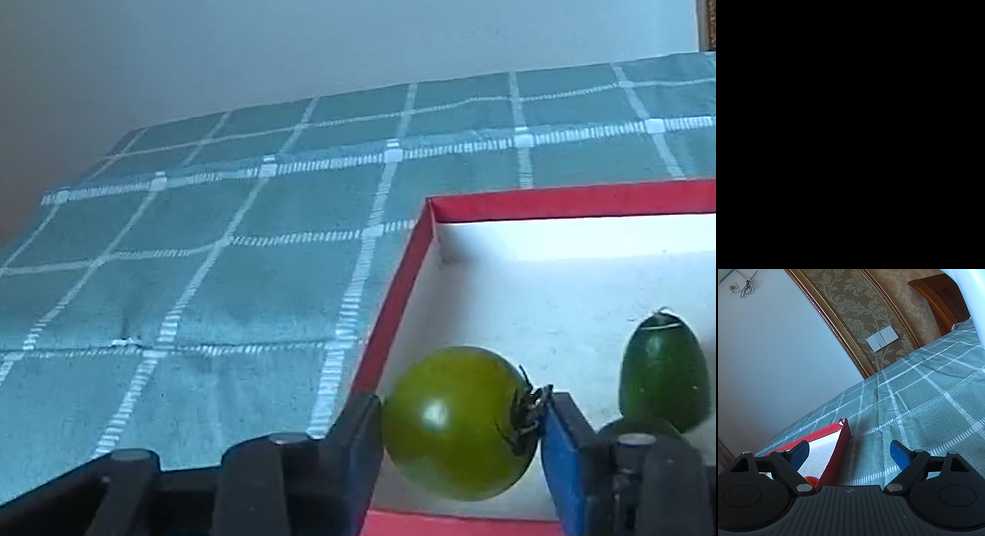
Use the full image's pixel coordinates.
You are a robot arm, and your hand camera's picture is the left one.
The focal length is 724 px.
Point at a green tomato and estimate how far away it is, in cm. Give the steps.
Location: (458, 422)
Endpoints: (417, 486), (508, 361)
Apparent size = sqrt((508 - 417)^2 + (486 - 361)^2) = 155 px
Actual size ≈ 3.1 cm
Distance = focal length * actual size / apparent size = 724 * 3.1 / 155 = 14.5 cm
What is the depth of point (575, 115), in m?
0.522
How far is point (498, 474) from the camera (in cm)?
13.5
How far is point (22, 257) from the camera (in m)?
0.433
